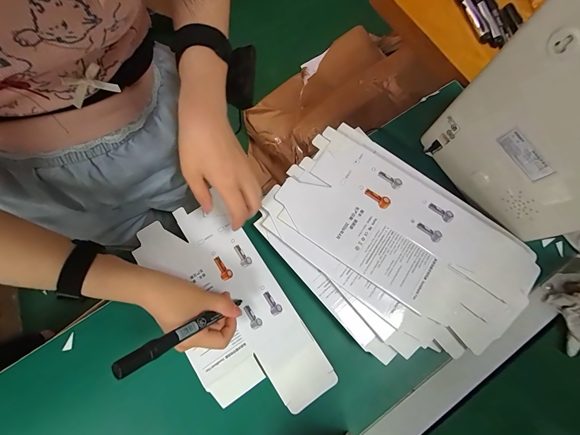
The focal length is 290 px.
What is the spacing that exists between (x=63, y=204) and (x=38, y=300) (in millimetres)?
1006

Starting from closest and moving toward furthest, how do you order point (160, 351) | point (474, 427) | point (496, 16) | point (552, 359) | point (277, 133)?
point (160, 351)
point (496, 16)
point (552, 359)
point (474, 427)
point (277, 133)

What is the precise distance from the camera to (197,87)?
286 millimetres

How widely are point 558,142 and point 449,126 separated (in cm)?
11.8

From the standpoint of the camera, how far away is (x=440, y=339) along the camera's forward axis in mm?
331

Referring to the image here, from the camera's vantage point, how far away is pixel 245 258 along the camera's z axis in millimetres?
379

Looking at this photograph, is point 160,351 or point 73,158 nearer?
point 160,351

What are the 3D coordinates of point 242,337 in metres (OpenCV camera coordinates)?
(-0.059, 0.148, 0.359)

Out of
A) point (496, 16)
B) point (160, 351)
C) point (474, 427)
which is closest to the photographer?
point (160, 351)

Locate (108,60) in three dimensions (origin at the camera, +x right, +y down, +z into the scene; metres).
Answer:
(-0.170, -0.147, 0.272)

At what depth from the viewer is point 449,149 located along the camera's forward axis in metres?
0.382

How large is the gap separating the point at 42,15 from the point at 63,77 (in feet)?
0.292

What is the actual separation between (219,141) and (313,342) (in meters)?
0.258

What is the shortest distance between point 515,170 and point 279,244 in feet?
0.891

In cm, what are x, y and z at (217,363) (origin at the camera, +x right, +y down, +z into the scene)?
(-8.7, 17.6, 35.1)

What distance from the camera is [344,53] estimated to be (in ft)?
3.792

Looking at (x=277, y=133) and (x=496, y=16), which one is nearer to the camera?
(x=496, y=16)

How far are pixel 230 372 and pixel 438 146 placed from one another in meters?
0.397

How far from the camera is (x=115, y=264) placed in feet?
1.005

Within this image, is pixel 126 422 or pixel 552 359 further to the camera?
pixel 552 359

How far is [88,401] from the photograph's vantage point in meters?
0.370

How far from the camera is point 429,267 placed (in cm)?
33.3

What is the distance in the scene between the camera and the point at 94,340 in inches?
15.68
